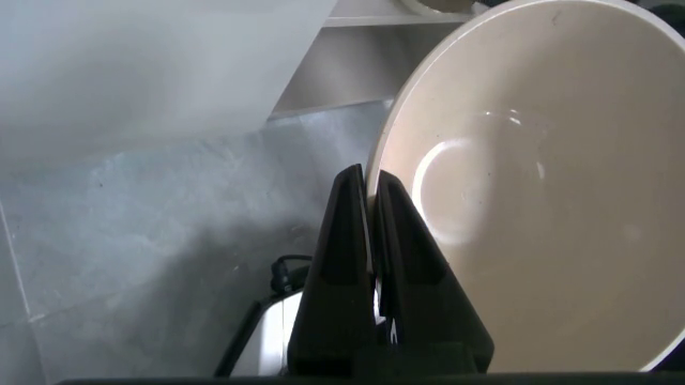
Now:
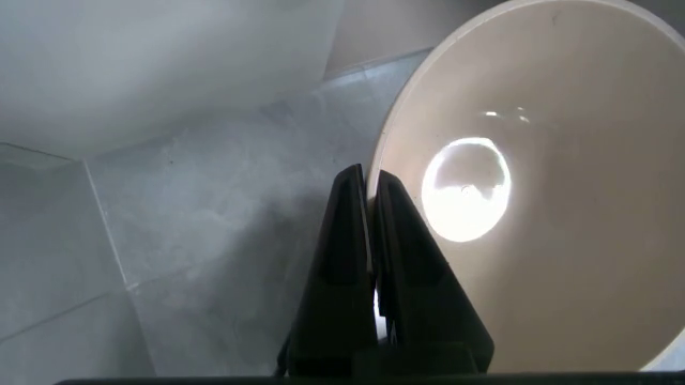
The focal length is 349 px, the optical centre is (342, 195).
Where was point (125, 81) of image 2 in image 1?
[97, 103]
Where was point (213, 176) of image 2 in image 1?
[146, 202]
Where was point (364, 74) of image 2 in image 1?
[298, 119]
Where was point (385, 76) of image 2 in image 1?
[317, 122]
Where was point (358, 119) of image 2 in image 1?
[291, 157]
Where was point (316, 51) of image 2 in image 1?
[269, 97]
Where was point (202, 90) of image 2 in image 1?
[161, 118]
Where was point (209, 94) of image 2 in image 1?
[165, 122]
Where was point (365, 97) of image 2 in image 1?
[298, 139]
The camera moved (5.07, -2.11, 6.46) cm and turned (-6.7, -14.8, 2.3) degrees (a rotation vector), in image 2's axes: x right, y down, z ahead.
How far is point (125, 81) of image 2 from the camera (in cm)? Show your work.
In image 1: (97, 103)
Lens distortion: small
Corrected for the turn = (97, 103) rotated by (6.7, 14.8, -2.3) degrees = (204, 80)
Parallax in x = 204 - 125 = 79 px
Pixels from centre = 204 - 342 = -138 px
Depth = (focal length * move right - pixels from centre * move ahead) / parallax = (349 * 5.07 - (-138) * 6.46) / 79 = (1769.43 - (-891.48)) / 79 = 2660.91 / 79 = 33.7 cm
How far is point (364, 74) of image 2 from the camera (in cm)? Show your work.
In image 1: (298, 119)
Lens distortion: small
Corrected for the turn = (298, 119) rotated by (6.7, 14.8, -2.3) degrees = (385, 75)
Parallax in x = 385 - 364 = 21 px
Pixels from centre = 385 - 342 = 43 px
Depth = (focal length * move right - pixels from centre * move ahead) / parallax = (349 * 5.07 - 43 * 6.46) / 21 = (1769.43 - 277.78) / 21 = 1491.65 / 21 = 71.0 cm
